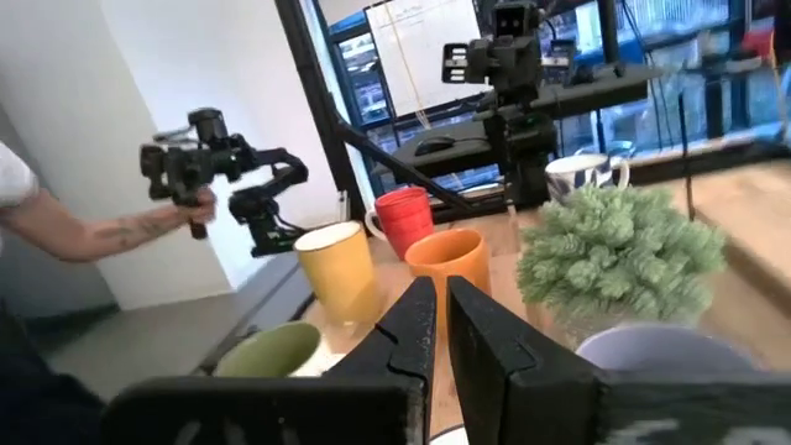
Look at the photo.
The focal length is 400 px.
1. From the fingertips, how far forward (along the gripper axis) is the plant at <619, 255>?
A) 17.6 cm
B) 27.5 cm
A
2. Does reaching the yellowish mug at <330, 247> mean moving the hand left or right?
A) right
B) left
B
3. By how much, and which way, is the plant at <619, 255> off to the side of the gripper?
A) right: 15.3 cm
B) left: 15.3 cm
A
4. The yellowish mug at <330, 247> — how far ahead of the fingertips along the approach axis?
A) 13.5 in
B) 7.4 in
A
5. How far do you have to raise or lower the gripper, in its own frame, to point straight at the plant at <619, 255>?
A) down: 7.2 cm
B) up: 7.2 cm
A
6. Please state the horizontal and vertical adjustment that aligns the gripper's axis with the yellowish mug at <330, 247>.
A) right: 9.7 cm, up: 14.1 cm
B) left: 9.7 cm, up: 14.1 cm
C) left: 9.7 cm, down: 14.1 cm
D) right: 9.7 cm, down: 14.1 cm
C
